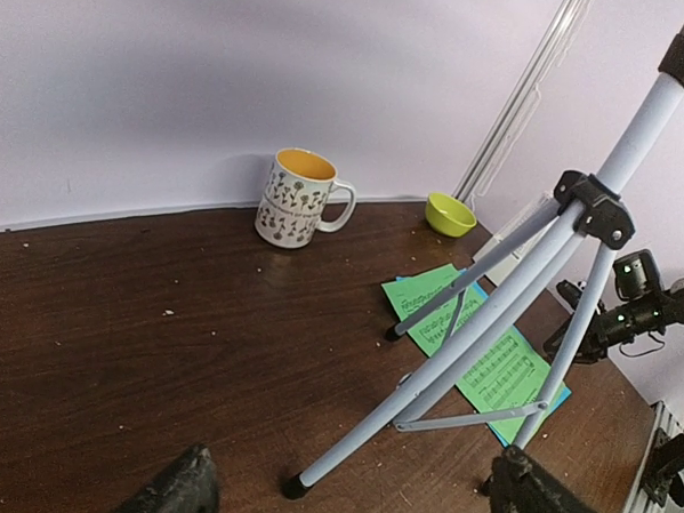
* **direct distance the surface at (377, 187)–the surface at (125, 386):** 62.2cm
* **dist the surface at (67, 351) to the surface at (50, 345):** 2.0cm
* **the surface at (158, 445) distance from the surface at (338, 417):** 18.0cm
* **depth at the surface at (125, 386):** 30.4cm
